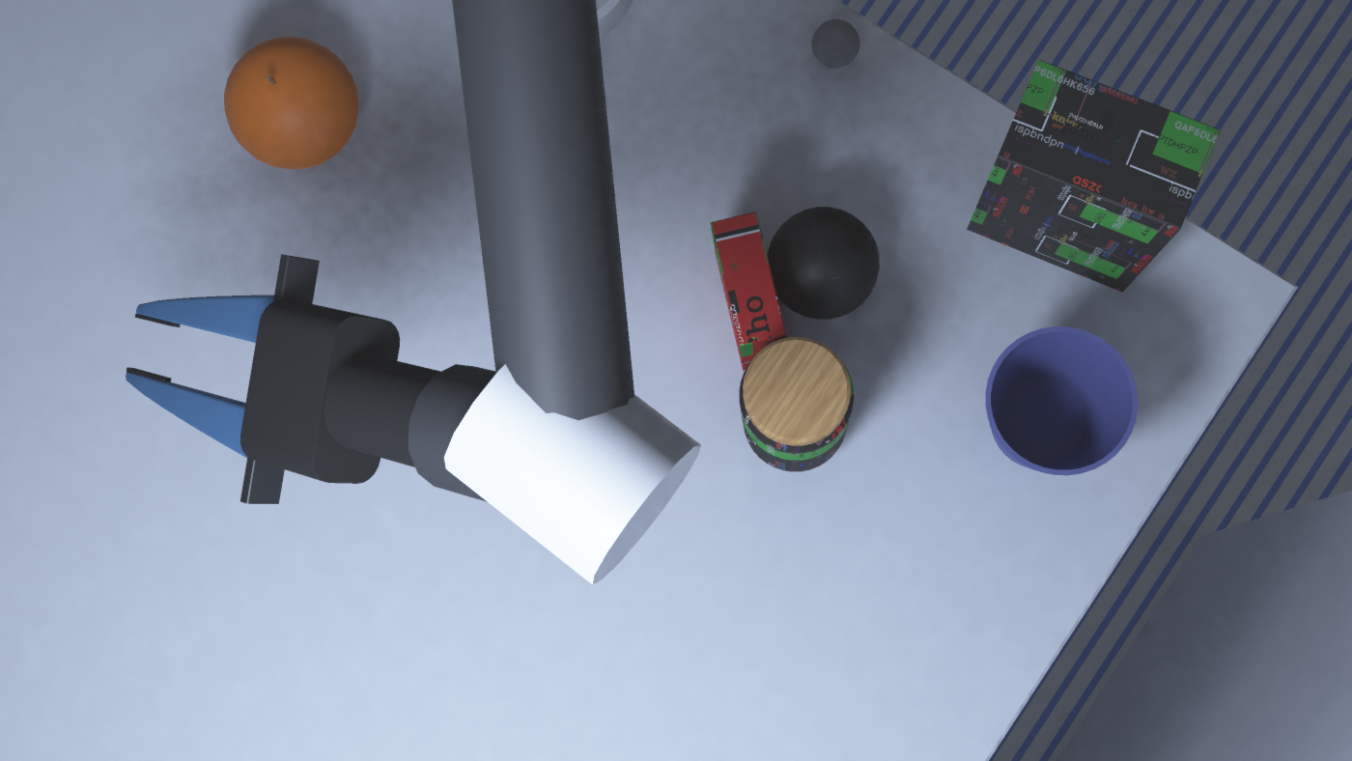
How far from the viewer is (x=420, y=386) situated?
2.393 ft

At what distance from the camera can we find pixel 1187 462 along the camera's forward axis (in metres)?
1.836

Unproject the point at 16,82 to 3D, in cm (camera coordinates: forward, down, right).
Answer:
(108.1, -19.2, -42.4)

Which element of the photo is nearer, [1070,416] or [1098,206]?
[1098,206]

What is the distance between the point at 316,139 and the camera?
100.4cm

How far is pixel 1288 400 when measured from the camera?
184.0cm

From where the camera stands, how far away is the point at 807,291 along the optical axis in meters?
0.968

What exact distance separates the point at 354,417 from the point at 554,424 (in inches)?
4.95

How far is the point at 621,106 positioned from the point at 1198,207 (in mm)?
1036

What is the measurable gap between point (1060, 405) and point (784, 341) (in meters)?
0.203

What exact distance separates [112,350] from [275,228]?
0.414 ft

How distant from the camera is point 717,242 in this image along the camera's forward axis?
0.951 meters

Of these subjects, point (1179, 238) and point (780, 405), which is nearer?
point (780, 405)

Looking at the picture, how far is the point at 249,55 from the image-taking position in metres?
1.004

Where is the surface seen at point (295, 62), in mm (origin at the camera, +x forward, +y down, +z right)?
(995, -189, -226)

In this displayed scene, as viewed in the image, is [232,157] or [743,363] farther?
[232,157]

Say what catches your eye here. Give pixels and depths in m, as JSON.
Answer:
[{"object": "box", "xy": [1092, 177], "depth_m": 0.872}, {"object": "cup", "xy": [1060, 401], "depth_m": 1.001}]

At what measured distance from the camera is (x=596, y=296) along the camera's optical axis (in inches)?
25.93
